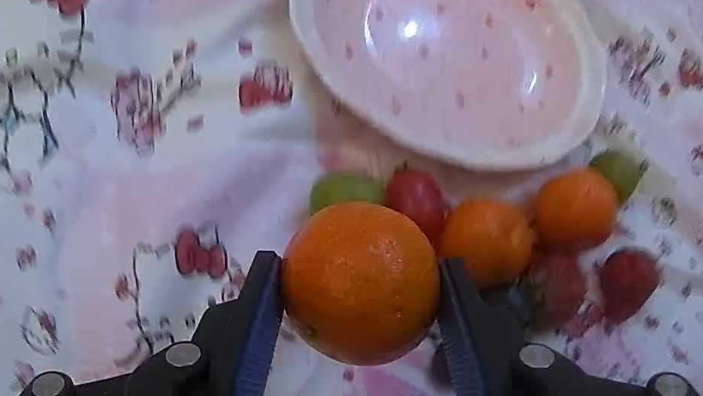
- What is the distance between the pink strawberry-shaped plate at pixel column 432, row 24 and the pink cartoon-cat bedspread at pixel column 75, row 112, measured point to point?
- 21.1cm.
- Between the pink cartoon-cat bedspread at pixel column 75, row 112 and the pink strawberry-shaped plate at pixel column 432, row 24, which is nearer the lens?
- The pink cartoon-cat bedspread.
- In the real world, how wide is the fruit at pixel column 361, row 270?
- 3.8cm.
